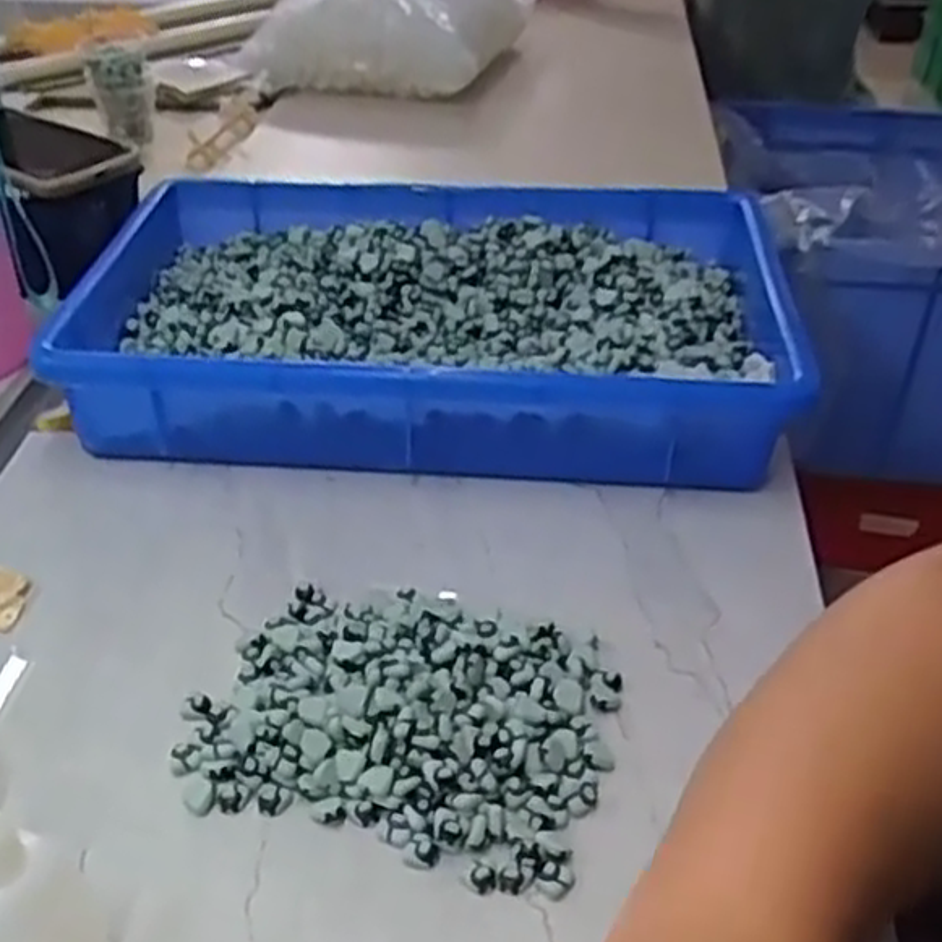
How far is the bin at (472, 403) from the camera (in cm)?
61.1
